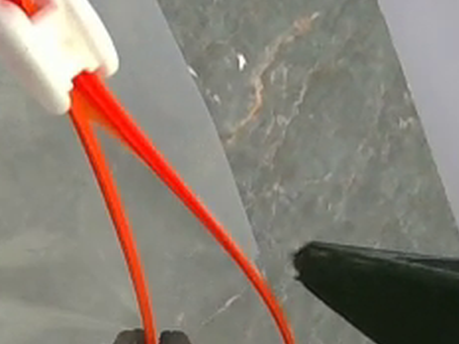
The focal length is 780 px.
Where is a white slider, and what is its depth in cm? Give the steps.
Pixel: (62, 42)
Edge pixels: (8, 63), (87, 4)
Span in pixels = sqrt((87 - 8)^2 + (63 - 4)^2) = 99 px
Actual span: about 1.6 cm
Depth = focal length * actual span / span in pixels = 780 * 1.6 / 99 = 12.6 cm
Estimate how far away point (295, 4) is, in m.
0.543
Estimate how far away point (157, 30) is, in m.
0.453
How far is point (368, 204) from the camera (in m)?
0.561
